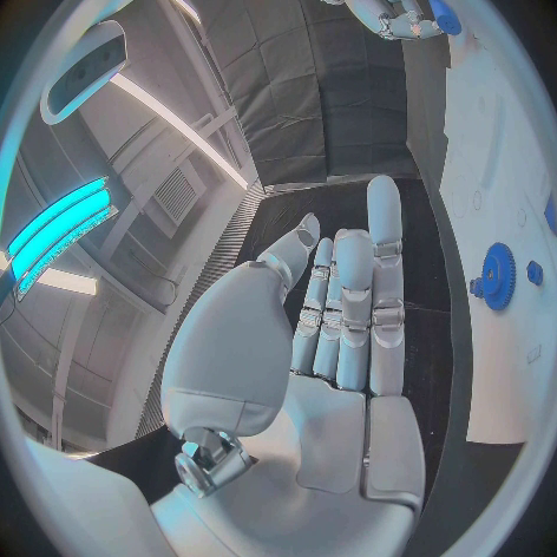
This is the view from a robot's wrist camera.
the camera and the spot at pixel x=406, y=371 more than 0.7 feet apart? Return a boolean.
True
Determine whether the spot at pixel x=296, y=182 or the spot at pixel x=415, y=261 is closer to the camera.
The spot at pixel x=415, y=261, I think.
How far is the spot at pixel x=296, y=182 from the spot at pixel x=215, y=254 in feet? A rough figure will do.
Around 3 feet.
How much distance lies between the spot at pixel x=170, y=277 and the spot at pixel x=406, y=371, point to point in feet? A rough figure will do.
Approximately 6 feet.
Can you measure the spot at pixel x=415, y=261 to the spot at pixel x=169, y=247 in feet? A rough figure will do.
About 7 feet apart.
